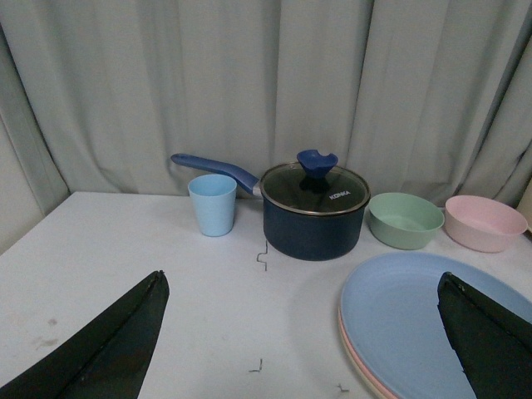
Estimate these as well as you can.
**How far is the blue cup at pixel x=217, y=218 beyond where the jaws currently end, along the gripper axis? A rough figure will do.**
About 37cm

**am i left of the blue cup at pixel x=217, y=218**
Nope

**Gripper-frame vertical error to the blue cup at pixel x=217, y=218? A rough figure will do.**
21cm down

